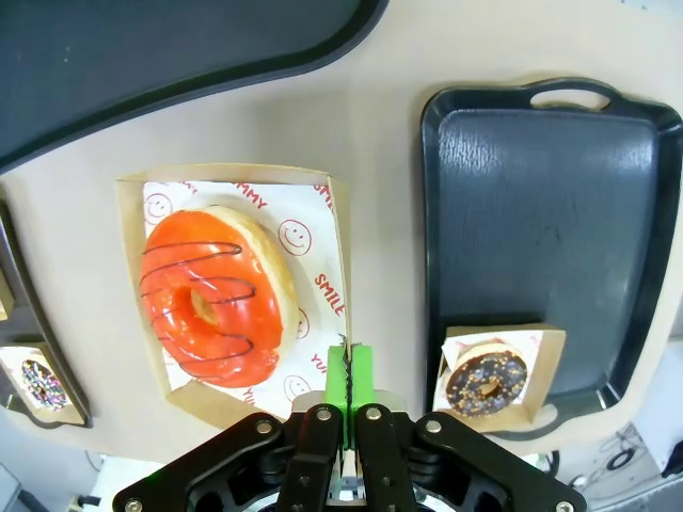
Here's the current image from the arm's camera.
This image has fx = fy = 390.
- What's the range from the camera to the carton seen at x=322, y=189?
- Roughly 14 cm.
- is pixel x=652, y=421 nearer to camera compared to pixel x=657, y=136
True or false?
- false
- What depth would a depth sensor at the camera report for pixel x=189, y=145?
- Its depth is about 32 cm.
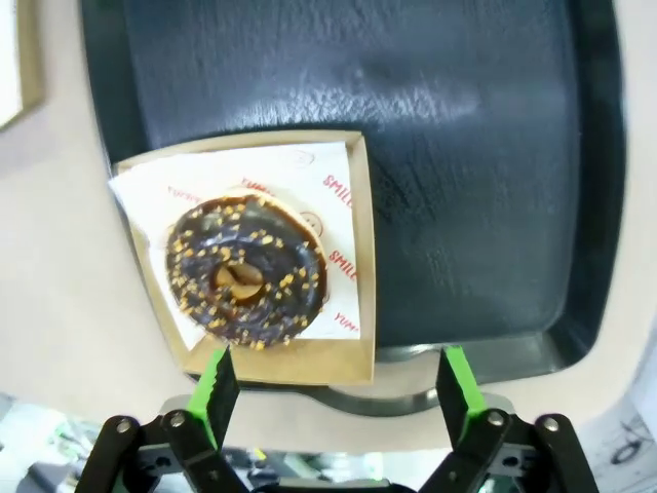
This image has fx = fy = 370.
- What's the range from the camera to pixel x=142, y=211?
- Roughly 18 cm.
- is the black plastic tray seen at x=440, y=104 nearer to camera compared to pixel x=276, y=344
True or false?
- true
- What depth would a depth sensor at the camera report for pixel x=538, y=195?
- Its depth is about 19 cm.
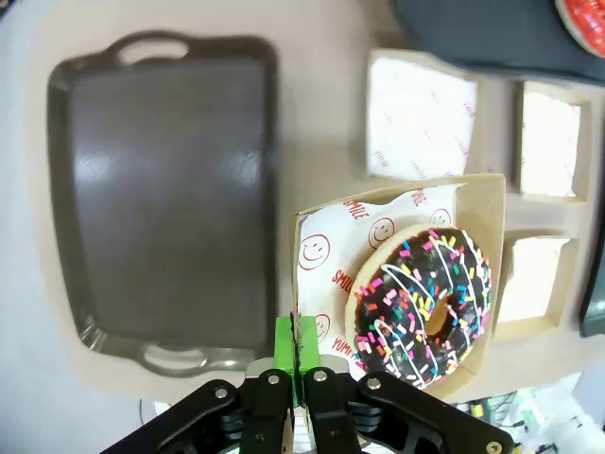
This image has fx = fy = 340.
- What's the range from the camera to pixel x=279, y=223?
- Roughly 38 cm.
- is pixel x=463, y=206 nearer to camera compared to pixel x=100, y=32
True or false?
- true
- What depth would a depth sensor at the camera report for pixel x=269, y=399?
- Its depth is about 9 cm.
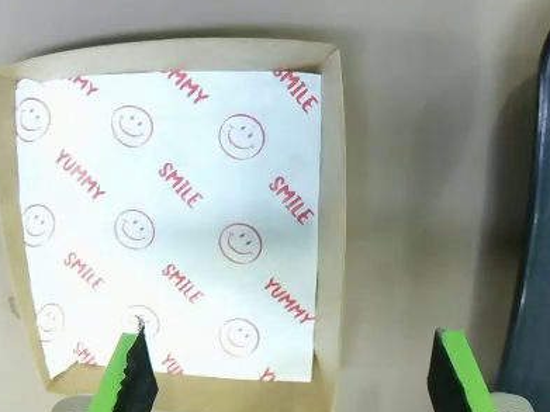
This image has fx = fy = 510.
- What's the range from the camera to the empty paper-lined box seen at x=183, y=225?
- Roughly 20 cm.
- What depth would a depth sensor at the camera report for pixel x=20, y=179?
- Its depth is about 20 cm.
